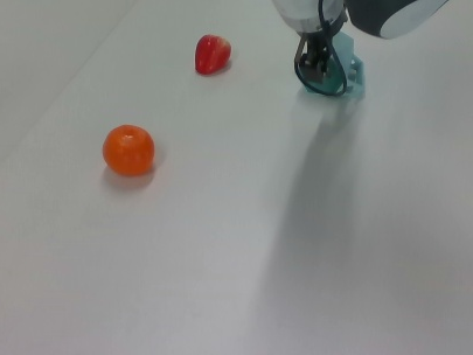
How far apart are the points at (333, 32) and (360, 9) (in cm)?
18.2
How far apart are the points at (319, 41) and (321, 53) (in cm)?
6.0
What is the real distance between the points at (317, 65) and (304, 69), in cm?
2.4
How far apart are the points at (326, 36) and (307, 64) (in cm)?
5.1
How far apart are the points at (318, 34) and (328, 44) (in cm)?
6.3
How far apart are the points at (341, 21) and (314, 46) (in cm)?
5.4
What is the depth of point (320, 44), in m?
1.00
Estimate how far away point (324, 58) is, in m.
1.03
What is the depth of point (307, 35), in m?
0.97
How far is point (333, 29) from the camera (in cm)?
96.3
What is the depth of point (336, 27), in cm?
96.8
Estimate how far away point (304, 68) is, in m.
1.01
